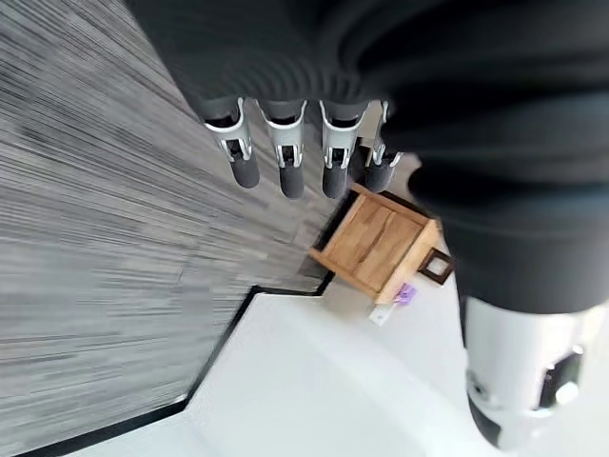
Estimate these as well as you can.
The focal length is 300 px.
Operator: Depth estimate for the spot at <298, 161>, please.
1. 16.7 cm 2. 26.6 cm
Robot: 1
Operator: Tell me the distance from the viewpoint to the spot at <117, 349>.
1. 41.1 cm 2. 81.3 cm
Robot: 2
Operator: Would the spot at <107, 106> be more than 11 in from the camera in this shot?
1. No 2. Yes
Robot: 2
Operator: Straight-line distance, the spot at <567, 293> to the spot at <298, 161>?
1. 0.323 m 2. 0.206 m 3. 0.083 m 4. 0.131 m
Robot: 4
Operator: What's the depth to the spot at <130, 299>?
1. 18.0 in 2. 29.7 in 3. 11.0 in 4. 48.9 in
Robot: 2
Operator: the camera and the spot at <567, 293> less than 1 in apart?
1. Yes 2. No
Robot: 2
